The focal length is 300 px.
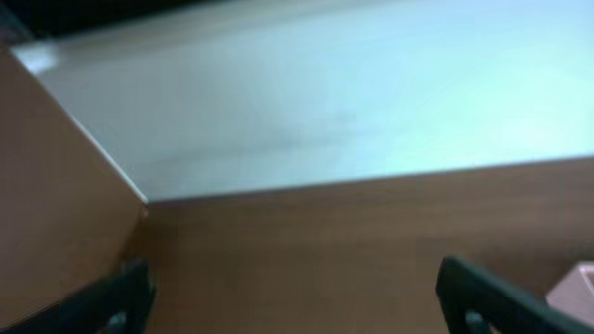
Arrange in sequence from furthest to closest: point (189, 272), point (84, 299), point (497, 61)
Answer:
point (189, 272) → point (497, 61) → point (84, 299)

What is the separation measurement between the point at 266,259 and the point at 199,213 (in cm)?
22.1

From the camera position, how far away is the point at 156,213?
732 mm

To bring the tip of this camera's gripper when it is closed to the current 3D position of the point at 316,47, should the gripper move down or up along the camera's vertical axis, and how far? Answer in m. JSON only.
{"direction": "up", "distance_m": 0.219}

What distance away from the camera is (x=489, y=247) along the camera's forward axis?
1.642ft

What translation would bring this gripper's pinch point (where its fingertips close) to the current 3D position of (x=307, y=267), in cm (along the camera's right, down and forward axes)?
(1.9, 14.8, 45.4)

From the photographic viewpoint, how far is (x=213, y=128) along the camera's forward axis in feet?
1.936

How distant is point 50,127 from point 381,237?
24.67 inches

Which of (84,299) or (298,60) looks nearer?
(84,299)

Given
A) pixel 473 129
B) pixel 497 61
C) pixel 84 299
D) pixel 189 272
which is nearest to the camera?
pixel 84 299

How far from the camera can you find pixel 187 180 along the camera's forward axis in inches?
27.74

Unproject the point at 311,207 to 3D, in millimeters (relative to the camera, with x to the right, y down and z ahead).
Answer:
(29, 84, 642)

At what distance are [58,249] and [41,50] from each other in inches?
13.23

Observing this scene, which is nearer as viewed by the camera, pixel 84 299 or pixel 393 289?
pixel 84 299

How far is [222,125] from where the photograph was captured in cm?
58.3

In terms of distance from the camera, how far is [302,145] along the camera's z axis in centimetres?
60.6

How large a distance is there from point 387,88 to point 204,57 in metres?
0.306

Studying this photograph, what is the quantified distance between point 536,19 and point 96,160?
31.42 inches

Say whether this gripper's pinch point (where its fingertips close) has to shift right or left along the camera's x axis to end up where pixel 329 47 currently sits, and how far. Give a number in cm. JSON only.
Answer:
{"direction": "right", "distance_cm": 5.1}

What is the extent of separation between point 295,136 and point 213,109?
164mm

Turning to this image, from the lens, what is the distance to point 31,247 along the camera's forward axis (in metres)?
0.476

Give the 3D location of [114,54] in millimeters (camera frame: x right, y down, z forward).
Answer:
(-301, -187, 491)

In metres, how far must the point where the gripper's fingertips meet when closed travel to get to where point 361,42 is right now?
0.433

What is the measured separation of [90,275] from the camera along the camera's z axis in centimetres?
57.8

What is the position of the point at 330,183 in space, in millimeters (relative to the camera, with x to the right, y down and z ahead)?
(74, 34, 676)

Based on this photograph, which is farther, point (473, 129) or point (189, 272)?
point (189, 272)

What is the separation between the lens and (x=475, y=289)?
0.076m
